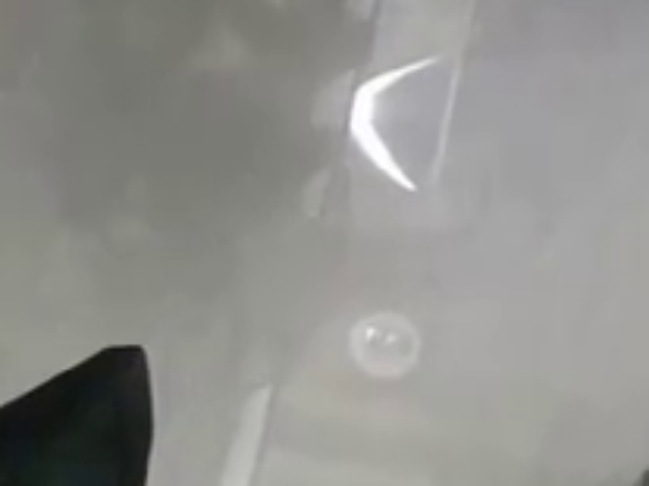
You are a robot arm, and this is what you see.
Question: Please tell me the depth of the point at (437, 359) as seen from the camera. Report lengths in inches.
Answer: ~13.7 inches

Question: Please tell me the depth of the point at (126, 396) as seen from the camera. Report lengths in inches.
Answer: ~3.8 inches

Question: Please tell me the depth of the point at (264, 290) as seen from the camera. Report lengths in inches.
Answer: ~14.2 inches

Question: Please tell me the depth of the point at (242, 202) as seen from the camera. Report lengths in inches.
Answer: ~14.8 inches

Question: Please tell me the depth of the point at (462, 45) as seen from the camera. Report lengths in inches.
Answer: ~16.0 inches

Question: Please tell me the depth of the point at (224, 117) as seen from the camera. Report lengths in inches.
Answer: ~15.4 inches

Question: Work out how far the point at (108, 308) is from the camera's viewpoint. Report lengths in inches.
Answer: ~14.1 inches

